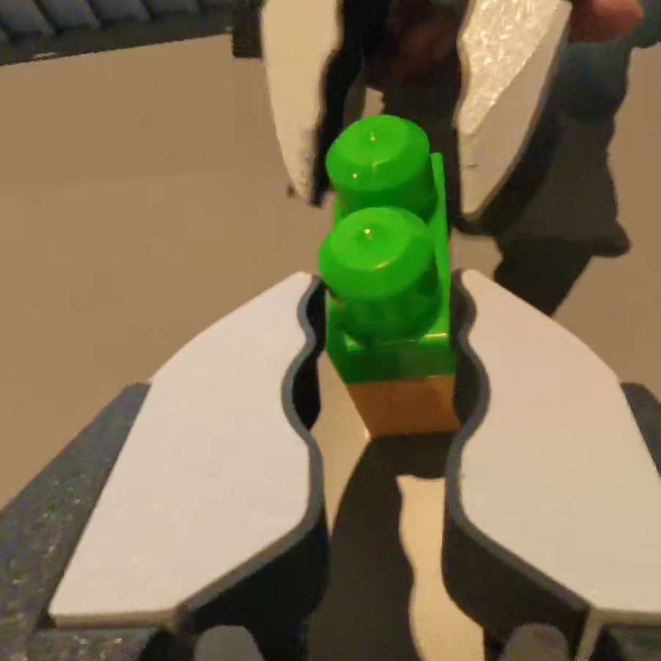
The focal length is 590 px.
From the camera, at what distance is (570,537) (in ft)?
0.219

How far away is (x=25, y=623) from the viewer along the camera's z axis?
64mm

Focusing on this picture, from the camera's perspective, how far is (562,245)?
209 millimetres

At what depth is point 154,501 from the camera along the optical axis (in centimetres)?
7.6

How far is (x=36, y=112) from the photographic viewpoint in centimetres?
34.4

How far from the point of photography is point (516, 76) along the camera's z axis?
5.55 inches

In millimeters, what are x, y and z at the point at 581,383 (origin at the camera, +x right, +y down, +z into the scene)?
(40, 8, 89)

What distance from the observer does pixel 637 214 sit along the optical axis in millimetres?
208

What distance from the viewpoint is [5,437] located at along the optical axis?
0.228 m

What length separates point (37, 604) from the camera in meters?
0.066
